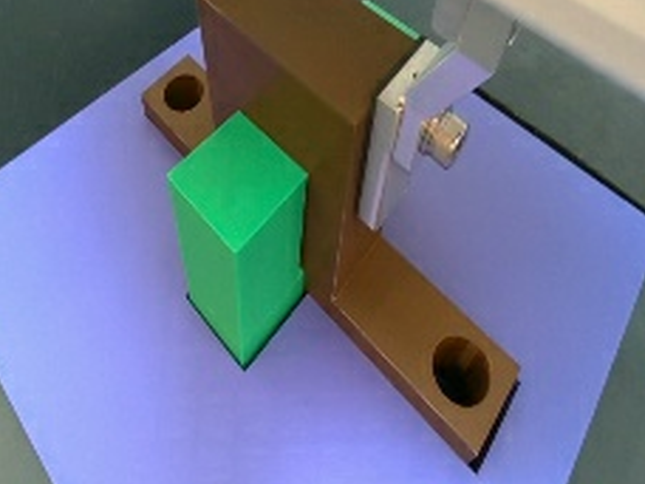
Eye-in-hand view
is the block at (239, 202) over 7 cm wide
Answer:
No.
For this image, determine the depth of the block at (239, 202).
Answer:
Depth: 12.8 cm.
